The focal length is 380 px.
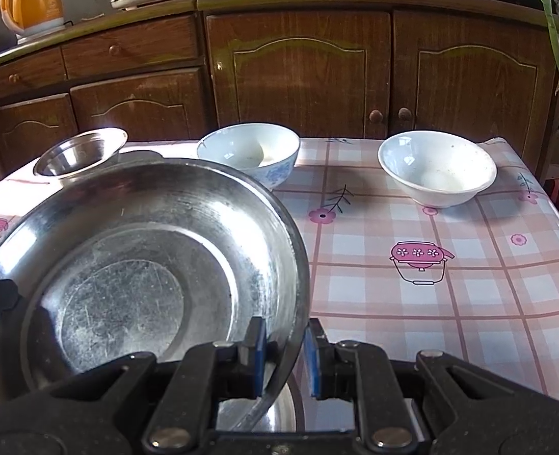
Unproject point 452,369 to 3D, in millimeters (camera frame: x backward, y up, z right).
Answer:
(-80, -34, 42)

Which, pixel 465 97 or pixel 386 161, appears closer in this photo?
pixel 386 161

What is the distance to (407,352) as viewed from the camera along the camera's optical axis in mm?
283

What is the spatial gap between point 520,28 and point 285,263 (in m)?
0.752

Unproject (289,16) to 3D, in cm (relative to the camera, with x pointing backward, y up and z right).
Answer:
(-66.3, 41.3, 2.0)

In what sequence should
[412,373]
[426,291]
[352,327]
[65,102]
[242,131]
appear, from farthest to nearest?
[65,102], [242,131], [426,291], [352,327], [412,373]

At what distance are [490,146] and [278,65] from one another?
43.7cm

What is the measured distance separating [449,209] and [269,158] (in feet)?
0.813

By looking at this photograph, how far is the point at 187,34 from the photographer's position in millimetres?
718

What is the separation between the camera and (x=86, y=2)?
111.1cm

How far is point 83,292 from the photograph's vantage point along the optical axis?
19.4cm

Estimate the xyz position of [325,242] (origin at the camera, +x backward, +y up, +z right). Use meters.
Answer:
(-0.408, -0.016, 0.049)

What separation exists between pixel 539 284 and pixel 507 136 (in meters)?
0.528

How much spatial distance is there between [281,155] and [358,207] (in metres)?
0.127

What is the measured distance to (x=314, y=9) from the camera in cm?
64.8

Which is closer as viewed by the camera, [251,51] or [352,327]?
[352,327]

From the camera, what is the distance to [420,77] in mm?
685

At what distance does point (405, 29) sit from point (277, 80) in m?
0.280

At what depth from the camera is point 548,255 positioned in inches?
13.46

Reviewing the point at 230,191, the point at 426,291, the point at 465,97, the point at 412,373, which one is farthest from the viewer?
the point at 465,97

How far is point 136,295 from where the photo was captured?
0.191m

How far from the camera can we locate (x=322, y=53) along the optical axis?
69.6 centimetres

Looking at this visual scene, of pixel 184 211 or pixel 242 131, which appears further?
pixel 242 131
